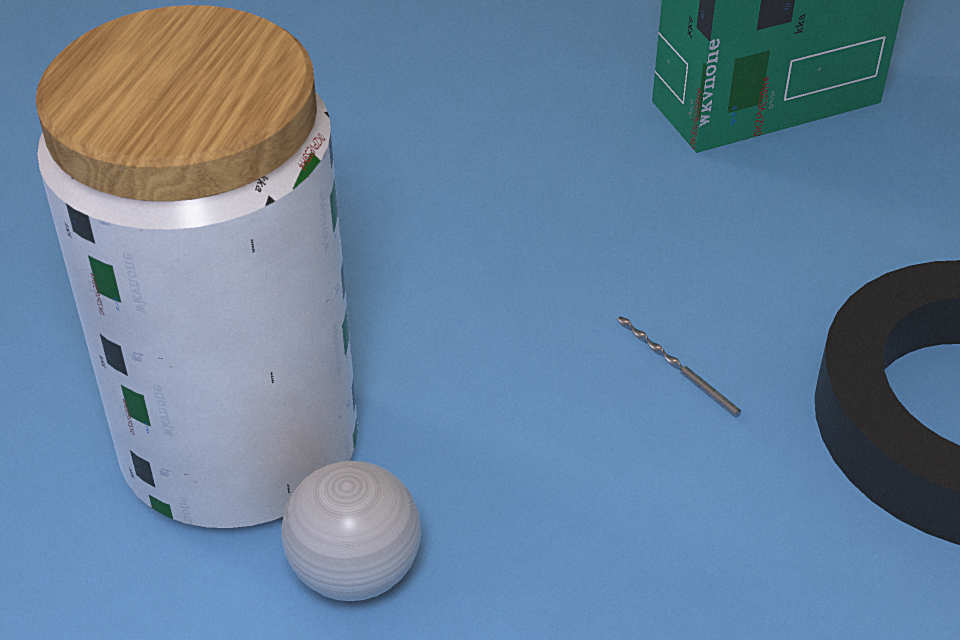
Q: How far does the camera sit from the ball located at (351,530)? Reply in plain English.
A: Depth: 429 mm.
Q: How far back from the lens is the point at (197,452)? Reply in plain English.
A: The camera is 445 mm from the point at (197,452).
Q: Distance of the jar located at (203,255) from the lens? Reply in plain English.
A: I'd estimate 390 mm.
